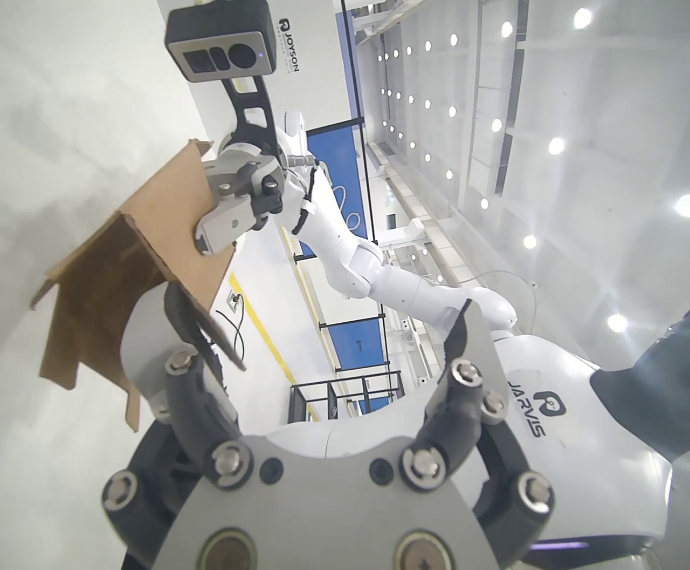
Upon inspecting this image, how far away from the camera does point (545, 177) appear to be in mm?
3801

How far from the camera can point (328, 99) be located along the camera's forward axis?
2.432 m

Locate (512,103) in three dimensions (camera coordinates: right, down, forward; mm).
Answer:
(3037, -3076, 4024)

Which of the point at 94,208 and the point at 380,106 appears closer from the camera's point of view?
the point at 94,208

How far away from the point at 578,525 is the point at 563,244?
16.171 feet

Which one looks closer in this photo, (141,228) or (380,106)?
(141,228)

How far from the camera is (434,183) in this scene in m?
6.477

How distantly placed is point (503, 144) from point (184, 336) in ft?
19.636

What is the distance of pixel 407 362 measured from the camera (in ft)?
17.882

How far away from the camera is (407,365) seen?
17.809 feet

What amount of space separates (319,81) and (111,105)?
266.7cm

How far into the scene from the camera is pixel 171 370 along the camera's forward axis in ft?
0.250

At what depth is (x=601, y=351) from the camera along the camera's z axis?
3567mm

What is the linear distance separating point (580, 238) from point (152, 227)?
5.116 m

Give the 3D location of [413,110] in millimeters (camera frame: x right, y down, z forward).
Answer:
(2107, -4507, 6335)

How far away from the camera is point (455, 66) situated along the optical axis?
4.800 meters

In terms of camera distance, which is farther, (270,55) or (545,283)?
(545,283)
